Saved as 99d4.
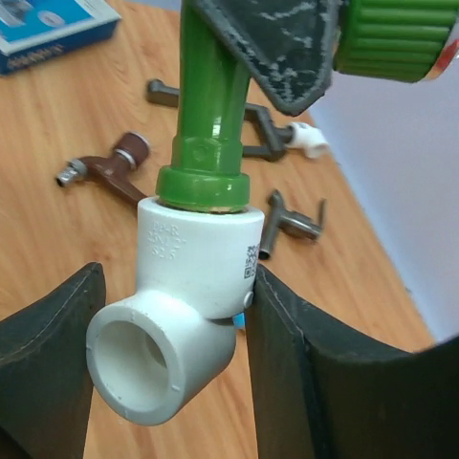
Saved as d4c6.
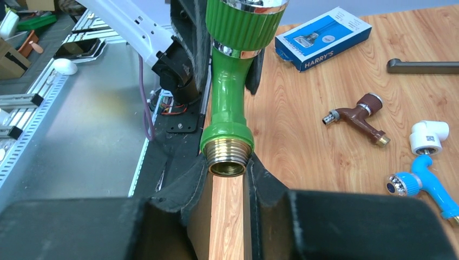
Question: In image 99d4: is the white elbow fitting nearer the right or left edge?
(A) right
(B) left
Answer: (B) left

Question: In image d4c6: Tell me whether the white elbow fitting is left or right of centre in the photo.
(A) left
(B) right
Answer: (B) right

